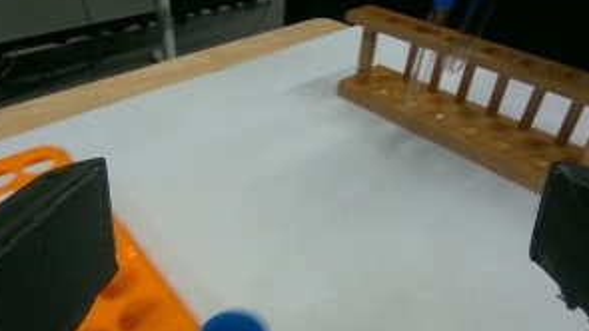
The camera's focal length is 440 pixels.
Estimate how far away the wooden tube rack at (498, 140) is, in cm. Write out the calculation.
Physical span ≈ 9.1 cm
Opposite edges: (473, 161), (508, 48)
Span in the image = sqrt((508 - 473)^2 + (161 - 48)^2) = 118 px
Distance from the camera = focal length * physical span / span in the image = 440 * 9.1 / 118 = 33.9 cm
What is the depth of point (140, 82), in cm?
49.7
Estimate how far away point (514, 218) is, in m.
0.304
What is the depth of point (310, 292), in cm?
25.1
